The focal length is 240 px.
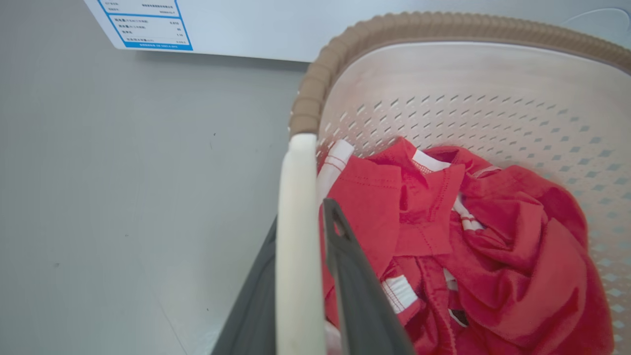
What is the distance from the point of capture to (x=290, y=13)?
190 millimetres
